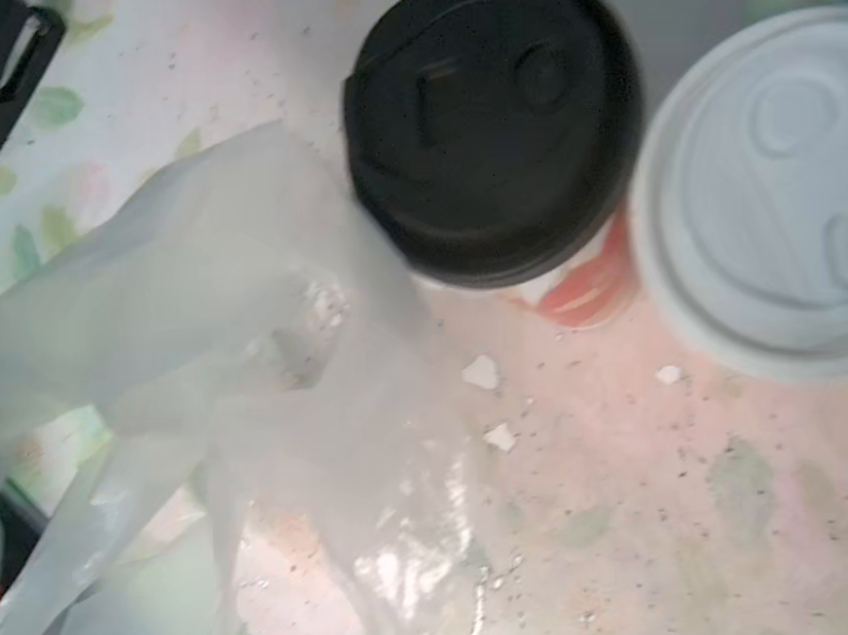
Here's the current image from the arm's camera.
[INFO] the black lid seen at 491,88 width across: 0.082 metres
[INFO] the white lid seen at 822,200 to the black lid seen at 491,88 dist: 0.090 metres
